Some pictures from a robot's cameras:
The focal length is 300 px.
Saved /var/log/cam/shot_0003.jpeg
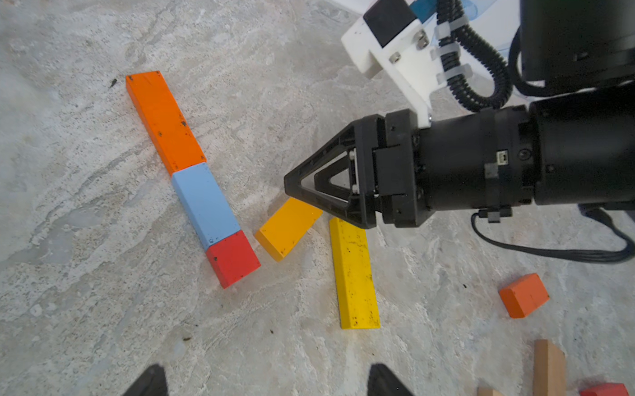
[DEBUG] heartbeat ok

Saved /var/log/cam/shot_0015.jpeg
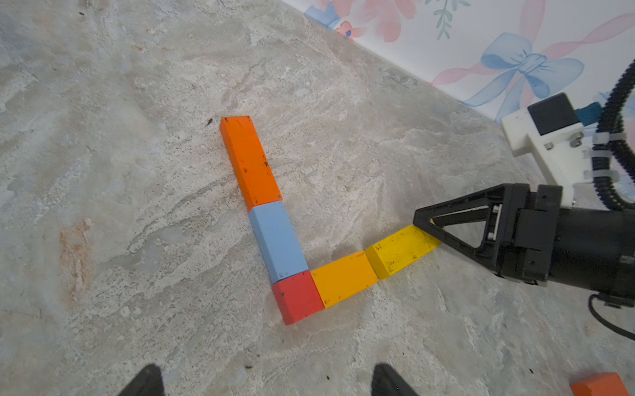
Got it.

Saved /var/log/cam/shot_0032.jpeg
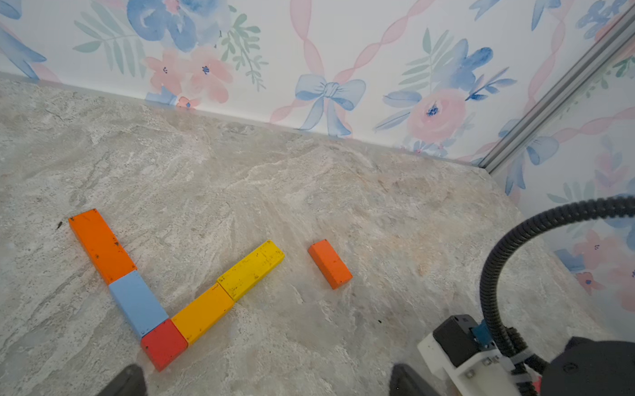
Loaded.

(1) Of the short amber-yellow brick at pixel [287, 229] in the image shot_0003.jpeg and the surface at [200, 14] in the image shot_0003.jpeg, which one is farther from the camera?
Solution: the surface at [200, 14] in the image shot_0003.jpeg
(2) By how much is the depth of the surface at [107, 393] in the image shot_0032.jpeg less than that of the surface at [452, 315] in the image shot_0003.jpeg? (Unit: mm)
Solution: 254 mm
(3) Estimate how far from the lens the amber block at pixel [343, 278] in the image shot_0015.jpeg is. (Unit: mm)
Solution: 257 mm
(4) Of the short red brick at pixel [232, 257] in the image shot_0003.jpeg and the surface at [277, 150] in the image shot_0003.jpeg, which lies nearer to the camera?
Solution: the short red brick at pixel [232, 257] in the image shot_0003.jpeg
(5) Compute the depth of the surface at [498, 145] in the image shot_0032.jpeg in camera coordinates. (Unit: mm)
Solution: 852 mm
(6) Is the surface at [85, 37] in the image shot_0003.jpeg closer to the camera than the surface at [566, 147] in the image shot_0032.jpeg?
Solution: yes
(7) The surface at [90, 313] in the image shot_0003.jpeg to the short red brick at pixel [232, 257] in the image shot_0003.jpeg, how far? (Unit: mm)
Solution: 95 mm
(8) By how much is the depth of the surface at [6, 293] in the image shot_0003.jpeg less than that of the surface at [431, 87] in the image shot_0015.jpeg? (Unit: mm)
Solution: 360 mm
